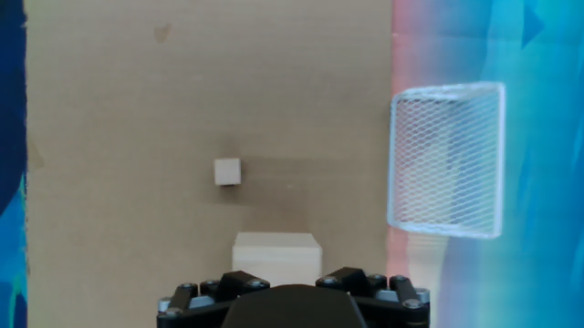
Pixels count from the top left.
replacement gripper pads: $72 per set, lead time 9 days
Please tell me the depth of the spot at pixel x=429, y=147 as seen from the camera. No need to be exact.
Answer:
14 inches
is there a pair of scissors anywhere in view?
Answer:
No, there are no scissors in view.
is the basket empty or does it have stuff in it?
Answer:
The basket looks empty.
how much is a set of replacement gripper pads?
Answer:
$72 per set
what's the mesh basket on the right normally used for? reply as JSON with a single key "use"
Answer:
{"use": "holding or storing small items"}
